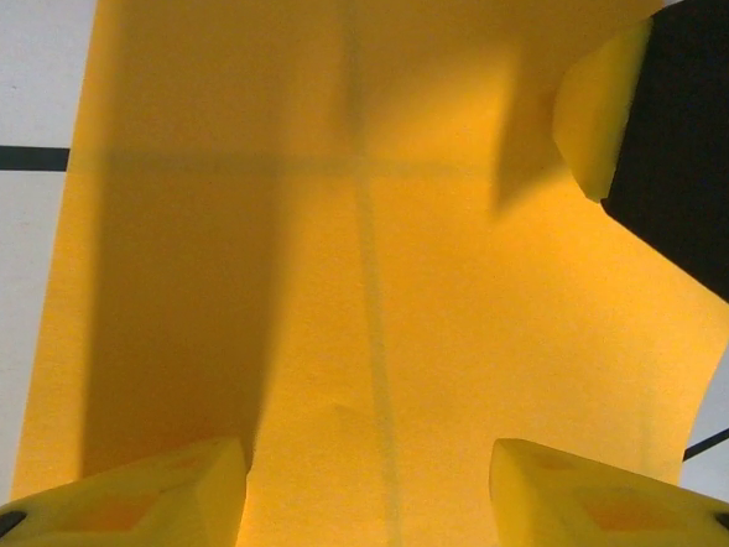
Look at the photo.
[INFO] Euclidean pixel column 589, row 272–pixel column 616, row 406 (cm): 4.4
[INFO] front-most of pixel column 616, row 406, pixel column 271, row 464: pixel column 271, row 464
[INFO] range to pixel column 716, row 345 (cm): 18.9
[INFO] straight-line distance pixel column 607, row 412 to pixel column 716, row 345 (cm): 7.1
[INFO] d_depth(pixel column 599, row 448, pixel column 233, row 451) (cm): 6.6
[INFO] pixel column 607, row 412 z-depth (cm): 15.3
